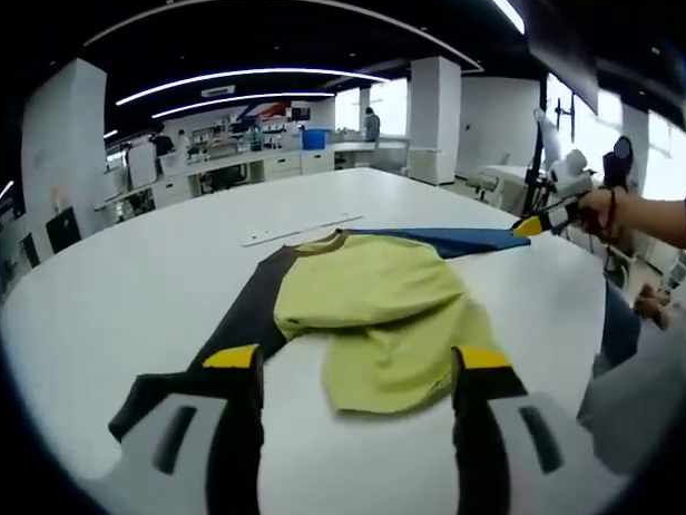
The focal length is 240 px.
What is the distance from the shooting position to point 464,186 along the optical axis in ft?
13.156

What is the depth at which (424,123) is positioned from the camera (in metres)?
3.806

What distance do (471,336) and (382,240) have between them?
271 millimetres

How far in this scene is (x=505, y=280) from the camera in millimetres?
332

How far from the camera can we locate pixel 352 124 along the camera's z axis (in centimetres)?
597.6

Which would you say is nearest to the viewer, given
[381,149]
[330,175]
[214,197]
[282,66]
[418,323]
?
[418,323]

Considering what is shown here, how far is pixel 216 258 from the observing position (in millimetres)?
419

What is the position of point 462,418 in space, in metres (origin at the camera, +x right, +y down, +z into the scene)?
(0.044, 0.061, 0.065)

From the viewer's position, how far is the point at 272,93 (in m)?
5.204

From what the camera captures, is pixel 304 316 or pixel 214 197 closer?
pixel 304 316

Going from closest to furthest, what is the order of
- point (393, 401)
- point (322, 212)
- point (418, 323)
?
point (393, 401) < point (418, 323) < point (322, 212)

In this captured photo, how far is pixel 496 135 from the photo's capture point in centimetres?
365.1

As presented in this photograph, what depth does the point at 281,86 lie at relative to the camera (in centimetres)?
523.3

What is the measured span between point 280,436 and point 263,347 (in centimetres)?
10.2

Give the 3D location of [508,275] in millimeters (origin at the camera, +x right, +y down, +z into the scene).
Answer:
(292, 35, 341)

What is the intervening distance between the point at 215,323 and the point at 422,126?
4.795 meters

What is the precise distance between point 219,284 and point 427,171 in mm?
4121

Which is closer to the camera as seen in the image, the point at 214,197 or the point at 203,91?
the point at 214,197

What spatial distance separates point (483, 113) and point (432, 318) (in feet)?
18.051

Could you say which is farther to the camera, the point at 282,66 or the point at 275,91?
the point at 275,91

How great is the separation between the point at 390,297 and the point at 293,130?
3.023 meters

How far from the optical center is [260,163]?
2235 mm

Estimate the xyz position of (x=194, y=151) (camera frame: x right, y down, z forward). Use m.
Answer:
(-3.194, -2.214, 3.884)
